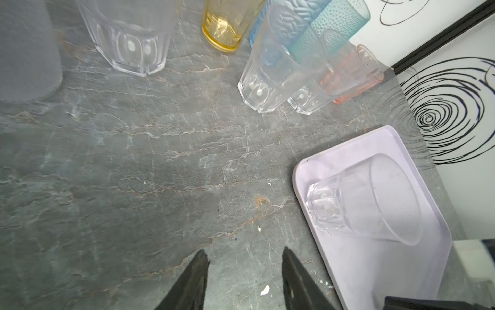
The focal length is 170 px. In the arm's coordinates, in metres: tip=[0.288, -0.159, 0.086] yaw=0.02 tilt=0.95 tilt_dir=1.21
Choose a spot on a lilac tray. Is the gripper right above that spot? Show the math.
Lilac tray: pixel (373, 269)
Spot straight below the gripper: (202, 248)
Offset right in the image: about 0.255 m
Offset up in the image: about -0.035 m
Image right, in the arm's axes = (cos(yaw), sin(yaw)) = (cos(0.02), sin(0.02)) = (1.000, 0.020)
Image up, in the arm's axes = (-sin(yaw), cos(yaw)) = (-0.020, 1.000)
Move = offset right * image right + offset up * image up = 0.255 * (1.000, 0.020) + (-0.035) * (-0.020, 1.000) = (0.256, -0.030) m
New position = tip + move = (0.288, -0.159) + (0.256, -0.030) = (0.544, -0.189) m
Distance to move = sqrt(0.256^2 + (-0.030)^2) = 0.258 m
Lined up (within 0.02 m)? 0.258 >= 0.02, so no
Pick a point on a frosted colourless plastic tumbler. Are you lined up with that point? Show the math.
Frosted colourless plastic tumbler: pixel (129, 26)
Spot straight below the gripper: (202, 248)
Offset right in the image: about -0.089 m
Offset up in the image: about 0.160 m
Image right, in the arm's axes = (cos(yaw), sin(yaw)) = (cos(0.02), sin(0.02)) = (1.000, 0.020)
Image up, in the arm's axes = (-sin(yaw), cos(yaw)) = (-0.020, 1.000)
Move = offset right * image right + offset up * image up = -0.089 * (1.000, 0.020) + 0.160 * (-0.020, 1.000) = (-0.092, 0.158) m
New position = tip + move = (0.288, -0.159) + (-0.092, 0.158) = (0.196, -0.001) m
Distance to move = sqrt((-0.092)^2 + 0.158^2) = 0.183 m
Lined up (within 0.02 m)? 0.183 >= 0.02, so no
